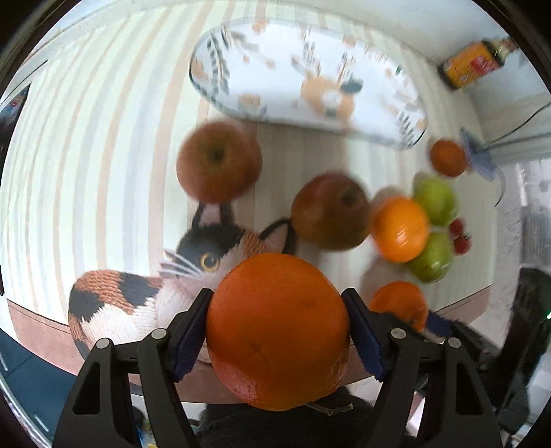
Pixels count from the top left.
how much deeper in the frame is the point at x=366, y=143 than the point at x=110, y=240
1.6 inches
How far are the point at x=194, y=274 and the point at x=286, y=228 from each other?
3.6 inches
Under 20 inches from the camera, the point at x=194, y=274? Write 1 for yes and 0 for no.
1
